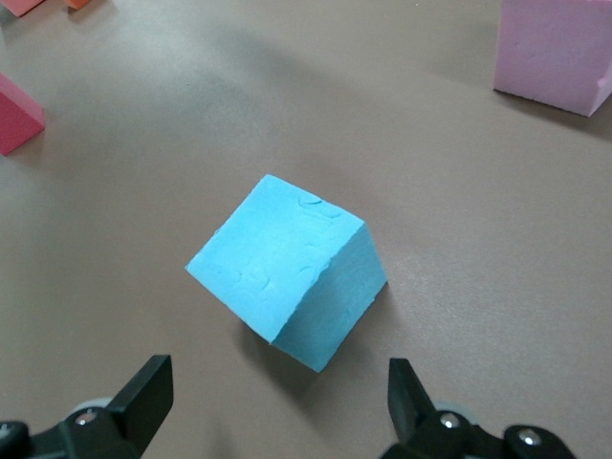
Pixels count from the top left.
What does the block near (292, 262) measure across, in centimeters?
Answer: ~8.2 cm
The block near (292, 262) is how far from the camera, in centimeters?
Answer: ~14.9 cm
